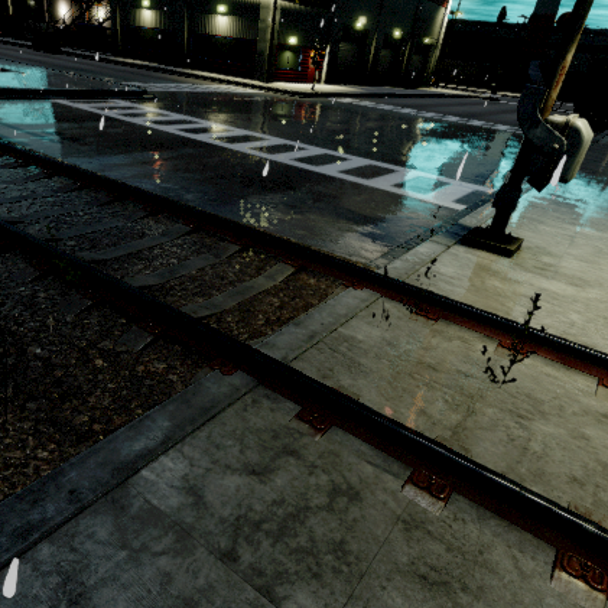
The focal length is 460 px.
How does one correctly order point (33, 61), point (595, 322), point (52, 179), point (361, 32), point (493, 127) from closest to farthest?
point (595, 322) → point (52, 179) → point (493, 127) → point (33, 61) → point (361, 32)

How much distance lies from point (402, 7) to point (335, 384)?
52804mm

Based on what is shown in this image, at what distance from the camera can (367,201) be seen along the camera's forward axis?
9.38 metres

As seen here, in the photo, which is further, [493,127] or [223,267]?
[493,127]

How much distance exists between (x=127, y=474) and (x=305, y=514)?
99cm

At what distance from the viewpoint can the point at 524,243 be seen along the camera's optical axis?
7354 millimetres

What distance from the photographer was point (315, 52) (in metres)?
30.7

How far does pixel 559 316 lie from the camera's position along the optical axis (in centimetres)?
514

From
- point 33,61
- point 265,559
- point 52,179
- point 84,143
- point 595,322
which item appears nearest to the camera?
point 265,559

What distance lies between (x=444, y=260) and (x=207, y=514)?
480 centimetres

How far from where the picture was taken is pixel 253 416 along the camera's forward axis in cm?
299

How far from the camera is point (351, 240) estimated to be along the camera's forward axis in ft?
23.6

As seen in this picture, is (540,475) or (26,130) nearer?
(540,475)

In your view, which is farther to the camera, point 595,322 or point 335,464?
point 595,322

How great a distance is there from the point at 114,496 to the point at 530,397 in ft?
10.1

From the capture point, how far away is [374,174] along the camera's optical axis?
1180 cm

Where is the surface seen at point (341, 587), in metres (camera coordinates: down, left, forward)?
(1.31, -0.17, 2.08)

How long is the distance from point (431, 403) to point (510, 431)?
21.5 inches

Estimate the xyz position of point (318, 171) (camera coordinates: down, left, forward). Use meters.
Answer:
(-3.10, -0.28, 11.26)

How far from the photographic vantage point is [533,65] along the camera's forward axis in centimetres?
611

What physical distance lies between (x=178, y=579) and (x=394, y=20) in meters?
53.5

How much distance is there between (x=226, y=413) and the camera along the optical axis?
2.98 metres

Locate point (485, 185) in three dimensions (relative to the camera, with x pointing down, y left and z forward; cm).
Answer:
(-291, -449, 1229)
